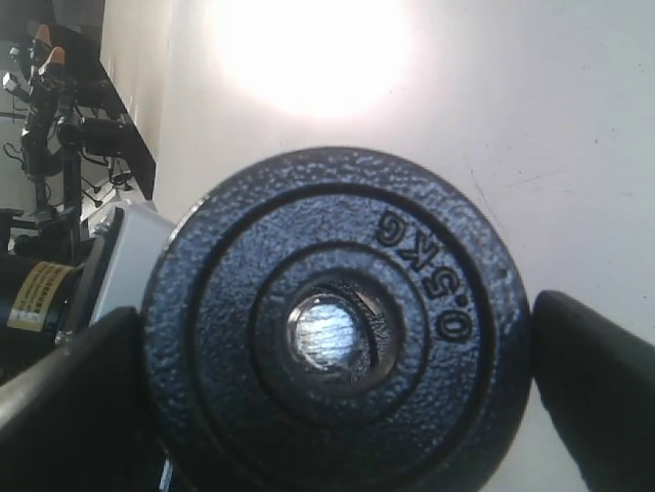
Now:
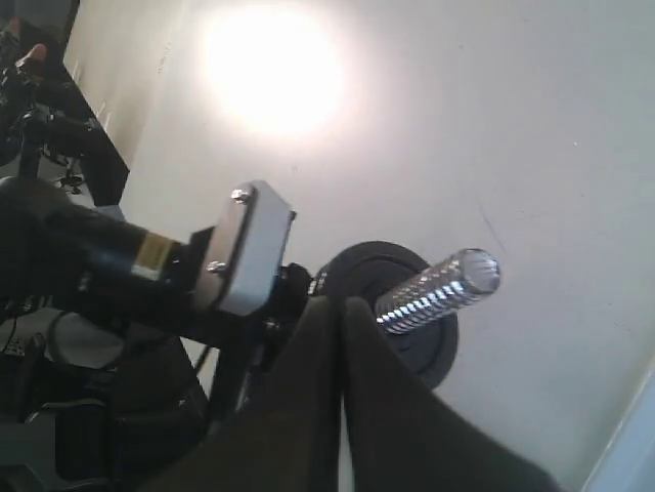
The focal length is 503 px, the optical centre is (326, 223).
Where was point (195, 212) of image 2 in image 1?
hidden
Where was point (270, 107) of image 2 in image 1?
[256, 79]
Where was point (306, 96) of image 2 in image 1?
[286, 61]
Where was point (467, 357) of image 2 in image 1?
hidden
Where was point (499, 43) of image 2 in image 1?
out of view
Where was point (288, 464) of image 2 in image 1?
on the gripper
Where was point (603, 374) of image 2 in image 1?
hidden
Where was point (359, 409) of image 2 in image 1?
on the gripper
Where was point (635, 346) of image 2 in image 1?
out of view
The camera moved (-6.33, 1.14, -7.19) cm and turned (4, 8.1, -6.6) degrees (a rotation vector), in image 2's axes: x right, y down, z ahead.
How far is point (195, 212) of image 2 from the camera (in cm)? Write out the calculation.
Same point in image 1: hidden, so can't triangulate
Estimated depth ≈ 68.5 cm
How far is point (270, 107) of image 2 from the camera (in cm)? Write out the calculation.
Same point in image 1: (256, 79)
Lens distortion: small
With the camera's turn undone = (256, 79) rotated by (-4, -8.1, 6.6) degrees = (199, 102)
Shift in x = 199 − 270 = -71 px
Pixels from centre = 199 − 326 = -127 px
Depth = (focal length × move right − pixels from centre × move ahead) ÷ shift = (503 × (-6.33) − (-127) × (-7.19)) ÷ (-71) = (-3183.99 − 913.13) ÷ (-71) = -4097.12 ÷ (-71) = 57.7 cm
